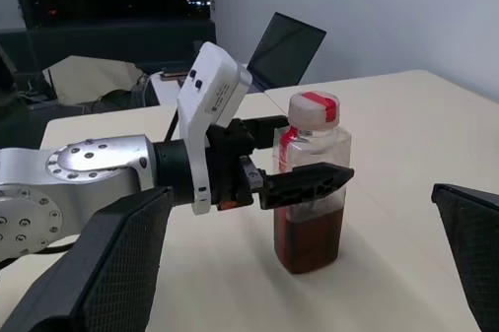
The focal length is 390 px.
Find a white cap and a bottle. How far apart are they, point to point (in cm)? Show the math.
White cap: pixel (315, 109), depth ≈ 25.9 cm
Bottle: pixel (306, 226), depth ≈ 30.5 cm
Gap across the image ≈ 8.5 cm
Depth gap = 30.5 − 25.9 = 4.6 cm
Straight-line distance = √(gap across the image² + depth gap²) = √(8.5² + 4.6²) = 9.7 cm
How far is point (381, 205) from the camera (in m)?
0.419
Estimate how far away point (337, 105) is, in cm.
26.8
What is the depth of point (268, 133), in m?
0.336
